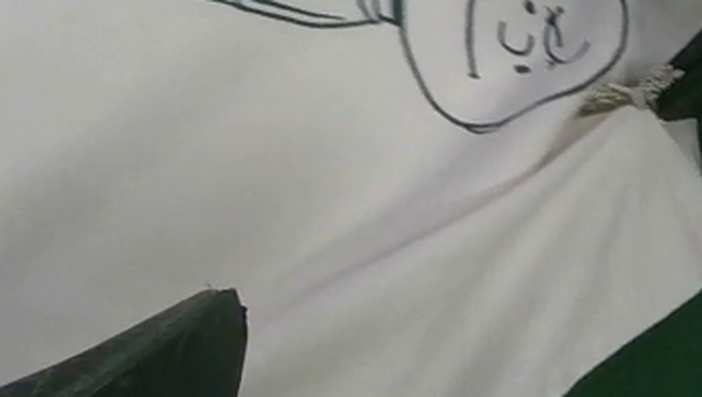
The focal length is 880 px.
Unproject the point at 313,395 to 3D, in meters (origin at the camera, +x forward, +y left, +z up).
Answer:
(0.243, 0.009, -0.054)

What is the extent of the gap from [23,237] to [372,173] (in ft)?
0.313

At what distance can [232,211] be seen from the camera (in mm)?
243

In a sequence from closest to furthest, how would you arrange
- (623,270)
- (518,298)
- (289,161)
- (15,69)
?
(15,69) → (289,161) → (518,298) → (623,270)

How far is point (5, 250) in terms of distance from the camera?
217 millimetres

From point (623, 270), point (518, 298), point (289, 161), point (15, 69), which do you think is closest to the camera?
point (15, 69)

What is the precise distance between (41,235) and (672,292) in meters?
0.214

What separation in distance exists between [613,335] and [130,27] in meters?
0.182

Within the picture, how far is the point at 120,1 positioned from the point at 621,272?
18.4cm

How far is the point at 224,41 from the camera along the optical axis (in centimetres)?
25.1

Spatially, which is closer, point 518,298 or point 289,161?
point 289,161

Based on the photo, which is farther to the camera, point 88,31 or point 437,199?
point 437,199

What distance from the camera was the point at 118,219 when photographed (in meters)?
0.230

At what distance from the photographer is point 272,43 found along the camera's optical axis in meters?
0.258

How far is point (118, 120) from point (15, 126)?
0.078 feet

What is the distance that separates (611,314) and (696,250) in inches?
2.12

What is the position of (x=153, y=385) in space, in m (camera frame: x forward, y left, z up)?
(0.117, 0.024, -0.024)

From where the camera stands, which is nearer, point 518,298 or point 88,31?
point 88,31

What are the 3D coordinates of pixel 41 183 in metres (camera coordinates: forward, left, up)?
(0.223, 0.072, 0.003)

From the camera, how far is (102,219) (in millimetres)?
228

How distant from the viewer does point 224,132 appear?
0.809ft

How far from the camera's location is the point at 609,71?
0.318 metres

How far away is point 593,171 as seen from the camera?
1.003 feet
